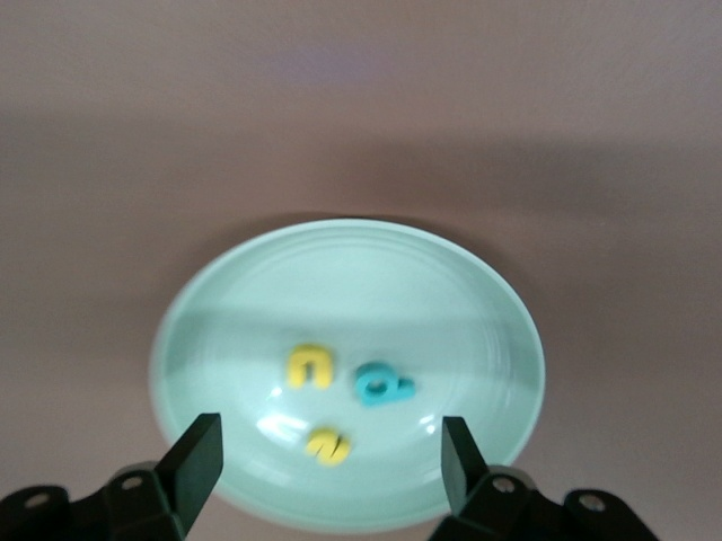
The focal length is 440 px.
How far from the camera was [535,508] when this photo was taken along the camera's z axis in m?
0.104

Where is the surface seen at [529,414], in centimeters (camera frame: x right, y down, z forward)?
(8.8, 7.6, 23.2)

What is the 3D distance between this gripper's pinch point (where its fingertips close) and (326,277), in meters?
0.080

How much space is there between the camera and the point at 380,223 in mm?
191

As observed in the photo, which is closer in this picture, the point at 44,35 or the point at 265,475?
the point at 44,35

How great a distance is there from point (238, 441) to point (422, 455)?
0.112m

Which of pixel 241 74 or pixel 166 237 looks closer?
pixel 241 74

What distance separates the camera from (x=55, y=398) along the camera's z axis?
0.258m

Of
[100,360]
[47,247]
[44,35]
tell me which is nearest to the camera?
[44,35]

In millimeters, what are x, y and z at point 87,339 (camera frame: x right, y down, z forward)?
(-154, 38, 241)

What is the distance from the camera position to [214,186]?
20.5 centimetres

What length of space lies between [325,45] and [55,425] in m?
0.272

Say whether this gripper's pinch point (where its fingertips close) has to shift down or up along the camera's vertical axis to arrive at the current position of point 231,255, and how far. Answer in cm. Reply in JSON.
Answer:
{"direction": "up", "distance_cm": 6.7}

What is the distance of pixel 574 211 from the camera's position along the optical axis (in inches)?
8.26

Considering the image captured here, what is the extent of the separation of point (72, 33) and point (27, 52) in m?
0.022

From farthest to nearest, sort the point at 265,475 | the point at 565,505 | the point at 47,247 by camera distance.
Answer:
the point at 265,475, the point at 47,247, the point at 565,505

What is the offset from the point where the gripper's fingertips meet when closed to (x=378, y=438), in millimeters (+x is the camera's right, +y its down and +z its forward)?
(20, 42, 101)

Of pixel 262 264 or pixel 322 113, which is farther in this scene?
pixel 262 264

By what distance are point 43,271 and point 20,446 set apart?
0.133 meters

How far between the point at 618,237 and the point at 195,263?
213 millimetres

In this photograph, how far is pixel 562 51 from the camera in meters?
0.181

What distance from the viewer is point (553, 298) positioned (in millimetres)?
229

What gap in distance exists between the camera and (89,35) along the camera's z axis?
0.179m

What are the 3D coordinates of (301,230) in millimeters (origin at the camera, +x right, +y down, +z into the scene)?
(-27, -19, 194)

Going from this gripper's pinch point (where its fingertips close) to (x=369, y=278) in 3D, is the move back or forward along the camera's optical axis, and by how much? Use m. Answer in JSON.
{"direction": "forward", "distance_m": 0.056}

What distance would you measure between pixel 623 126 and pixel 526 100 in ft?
0.152

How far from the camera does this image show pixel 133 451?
276 millimetres
